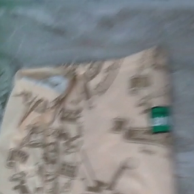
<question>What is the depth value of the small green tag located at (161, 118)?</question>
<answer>33.1 cm</answer>
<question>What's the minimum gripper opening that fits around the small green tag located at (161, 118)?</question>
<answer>2.6 cm</answer>
